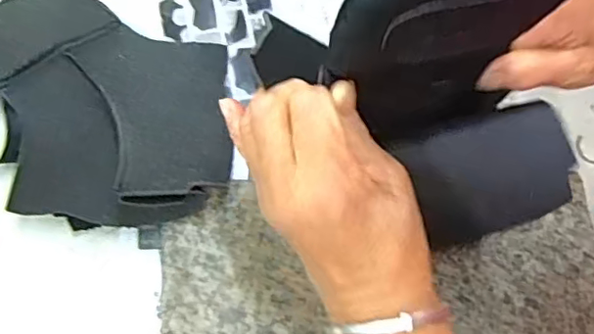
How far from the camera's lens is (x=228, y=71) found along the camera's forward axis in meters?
0.448

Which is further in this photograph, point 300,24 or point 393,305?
point 300,24

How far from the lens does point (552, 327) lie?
1.267 ft

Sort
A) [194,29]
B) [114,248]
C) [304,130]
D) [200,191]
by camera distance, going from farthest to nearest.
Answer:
[194,29], [114,248], [200,191], [304,130]

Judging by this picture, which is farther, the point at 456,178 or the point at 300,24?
the point at 300,24

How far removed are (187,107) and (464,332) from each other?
0.238 meters

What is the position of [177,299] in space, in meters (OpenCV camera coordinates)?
(-0.075, 0.083, 0.360)

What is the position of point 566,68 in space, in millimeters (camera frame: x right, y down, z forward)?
(136, -50, 295)

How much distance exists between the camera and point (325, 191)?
0.769 feet

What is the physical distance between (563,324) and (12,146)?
1.289ft

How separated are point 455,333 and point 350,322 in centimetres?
14.2

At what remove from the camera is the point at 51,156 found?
37.3 cm

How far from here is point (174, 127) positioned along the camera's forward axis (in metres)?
0.383

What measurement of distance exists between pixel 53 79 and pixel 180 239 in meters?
0.141

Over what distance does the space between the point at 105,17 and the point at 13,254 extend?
18.3cm

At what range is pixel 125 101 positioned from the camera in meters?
0.389

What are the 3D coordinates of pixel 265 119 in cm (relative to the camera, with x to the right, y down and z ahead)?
(-1.4, -2.1, 24.7)

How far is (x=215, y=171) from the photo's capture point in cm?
36.0

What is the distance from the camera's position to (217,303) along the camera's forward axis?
363 mm

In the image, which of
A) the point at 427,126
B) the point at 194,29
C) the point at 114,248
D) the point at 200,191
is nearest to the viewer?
the point at 427,126

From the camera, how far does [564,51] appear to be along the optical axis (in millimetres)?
294

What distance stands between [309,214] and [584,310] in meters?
0.254
